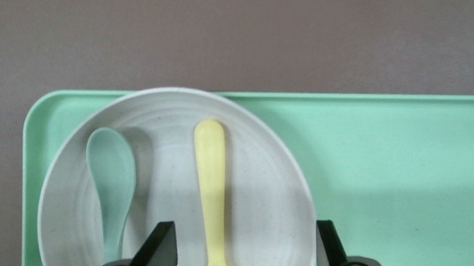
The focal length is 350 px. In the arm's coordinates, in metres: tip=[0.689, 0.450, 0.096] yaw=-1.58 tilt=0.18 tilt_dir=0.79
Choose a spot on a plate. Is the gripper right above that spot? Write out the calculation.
Plate: pixel (267, 188)
Where the gripper would land: (268, 192)
Gap right in the image ≈ 0.000 m
Gap up in the image ≈ 0.003 m
Image right, in the arm's axes = (cos(yaw), sin(yaw)) = (cos(-1.58), sin(-1.58)) = (-0.009, -1.000)
Image up, in the arm's axes = (-sin(yaw), cos(yaw)) = (1.000, -0.009)
Move = gap right · image right + gap up · image up = 0.000 · (-0.009, -1.000) + 0.003 · (1.000, -0.009) = (0.003, 0.000) m
Goal = tip + move = (0.689, 0.450) + (0.003, 0.000) = (0.692, 0.450) m
Length of the move = √(0.003² + 0.000²) = 0.003 m
Lined up (within 0.02 m)? 0.003 < 0.02, so yes
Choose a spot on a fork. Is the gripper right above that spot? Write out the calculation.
Fork: pixel (212, 205)
Where the gripper would land: (268, 192)
Gap right in the image ≈ -0.040 m
Gap up in the image ≈ -0.007 m
Image right, in the arm's axes = (cos(yaw), sin(yaw)) = (cos(-1.58), sin(-1.58)) = (-0.009, -1.000)
Image up, in the arm's axes = (-sin(yaw), cos(yaw)) = (1.000, -0.009)
Move = gap right · image right + gap up · image up = -0.040 · (-0.009, -1.000) + (-0.007) · (1.000, -0.009) = (-0.007, 0.040) m
Goal = tip + move = (0.689, 0.450) + (-0.007, 0.040) = (0.682, 0.490) m
Length of the move = √((-0.007)² + 0.040²) = 0.041 m
Lined up (within 0.02 m)? 0.041 ≥ 0.02, so no
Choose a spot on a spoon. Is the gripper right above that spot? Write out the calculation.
Spoon: pixel (112, 183)
Where the gripper would land: (268, 192)
Gap right in the image ≈ -0.111 m
Gap up in the image ≈ 0.009 m
Image right, in the arm's axes = (cos(yaw), sin(yaw)) = (cos(-1.58), sin(-1.58)) = (-0.009, -1.000)
Image up, in the arm's axes = (-sin(yaw), cos(yaw)) = (1.000, -0.009)
Move = gap right · image right + gap up · image up = -0.111 · (-0.009, -1.000) + 0.009 · (1.000, -0.009) = (0.010, 0.111) m
Goal = tip + move = (0.689, 0.450) + (0.010, 0.111) = (0.699, 0.561) m
Length of the move = √(0.010² + 0.111²) = 0.111 m
Lined up (within 0.02 m)? 0.111 ≥ 0.02, so no
